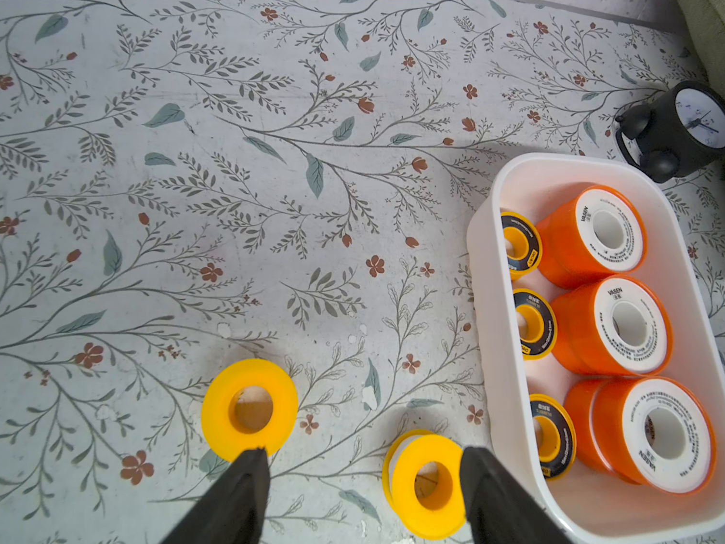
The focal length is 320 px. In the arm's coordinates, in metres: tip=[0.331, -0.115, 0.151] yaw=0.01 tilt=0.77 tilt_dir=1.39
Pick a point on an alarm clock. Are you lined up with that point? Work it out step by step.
Alarm clock: at (682, 129)
Spot straight below the gripper: (335, 417)
Error right in the image ≈ 0.340 m
Error up in the image ≈ 0.253 m
Image right, in the arm's axes = (cos(yaw), sin(yaw)) = (cos(0.01), sin(0.01)) = (1.000, 0.010)
Image up, in the arm's axes = (-sin(yaw), cos(yaw)) = (-0.010, 1.000)
Move = error right × image right + error up × image up = 0.340 × (1.000, 0.010) + 0.253 × (-0.010, 1.000) = (0.337, 0.256) m
Goal = tip + move = (0.331, -0.115) + (0.337, 0.256) = (0.668, 0.141) m
Length of the move = √(0.337² + 0.256²) = 0.423 m
Lined up (within 0.02 m)? 0.423 ≥ 0.02, so no
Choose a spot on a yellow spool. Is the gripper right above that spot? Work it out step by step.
Yellow spool: at (230, 438)
Spot straight below the gripper: (335, 417)
Error right in the image ≈ -0.065 m
Error up in the image ≈ -0.008 m
Image right, in the arm's axes = (cos(yaw), sin(yaw)) = (cos(0.01), sin(0.01)) = (1.000, 0.010)
Image up, in the arm's axes = (-sin(yaw), cos(yaw)) = (-0.010, 1.000)
Move = error right × image right + error up × image up = -0.065 × (1.000, 0.010) + (-0.008) × (-0.010, 1.000) = (-0.065, -0.009) m
Goal = tip + move = (0.331, -0.115) + (-0.065, -0.009) = (0.266, -0.124) m
Length of the move = √((-0.065)² + (-0.009)²) = 0.066 m
Lined up (within 0.02 m)? 0.066 ≥ 0.02, so no
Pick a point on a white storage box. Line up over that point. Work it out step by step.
White storage box: at (615, 515)
Spot straight below the gripper: (335, 417)
Error right in the image ≈ 0.181 m
Error up in the image ≈ -0.056 m
Image right, in the arm's axes = (cos(yaw), sin(yaw)) = (cos(0.01), sin(0.01)) = (1.000, 0.010)
Image up, in the arm's axes = (-sin(yaw), cos(yaw)) = (-0.010, 1.000)
Move = error right × image right + error up × image up = 0.181 × (1.000, 0.010) + (-0.056) × (-0.010, 1.000) = (0.182, -0.054) m
Goal = tip + move = (0.331, -0.115) + (0.182, -0.054) = (0.513, -0.169) m
Length of the move = √(0.182² + (-0.054)²) = 0.190 m
Lined up before the move (within 0.02 m)? 0.190 ≥ 0.02, so no
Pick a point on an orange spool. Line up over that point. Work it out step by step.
Orange spool: at (593, 233)
Spot straight below the gripper: (335, 417)
Error right in the image ≈ 0.196 m
Error up in the image ≈ 0.128 m
Image right, in the arm's axes = (cos(yaw), sin(yaw)) = (cos(0.01), sin(0.01)) = (1.000, 0.010)
Image up, in the arm's axes = (-sin(yaw), cos(yaw)) = (-0.010, 1.000)
Move = error right × image right + error up × image up = 0.196 × (1.000, 0.010) + 0.128 × (-0.010, 1.000) = (0.195, 0.130) m
Goal = tip + move = (0.331, -0.115) + (0.195, 0.130) = (0.526, 0.015) m
Length of the move = √(0.195² + 0.130²) = 0.234 m
Lined up before the move (within 0.02 m)? 0.234 ≥ 0.02, so no
